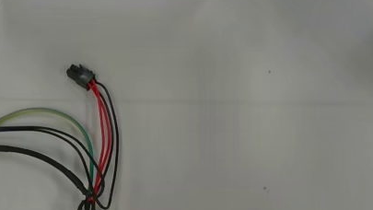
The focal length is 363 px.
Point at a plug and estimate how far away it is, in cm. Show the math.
Position in the image: (79, 77)
Endpoints: (69, 67), (92, 82)
Apparent size = √((92 - 69)² + (82 - 67)²) = 27 px
Physical size ≈ 2.4 cm
Distance = focal length · physical size / apparent size = 363 · 2.4 / 27 = 32.3 cm
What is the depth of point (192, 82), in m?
0.352
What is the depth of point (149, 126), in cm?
33.0
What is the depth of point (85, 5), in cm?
36.0
